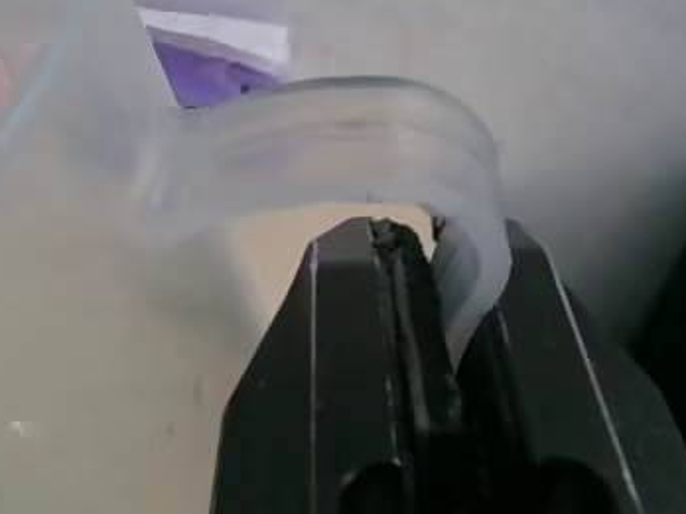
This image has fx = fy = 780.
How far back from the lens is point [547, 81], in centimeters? 69.4 cm.
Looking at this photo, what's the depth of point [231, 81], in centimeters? 51.3 cm.
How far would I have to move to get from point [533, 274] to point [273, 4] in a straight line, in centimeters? 56.8 cm.
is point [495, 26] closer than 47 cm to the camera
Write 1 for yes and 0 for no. 0
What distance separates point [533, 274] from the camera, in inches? 2.8 in.
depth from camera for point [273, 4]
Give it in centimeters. 59.9 cm.
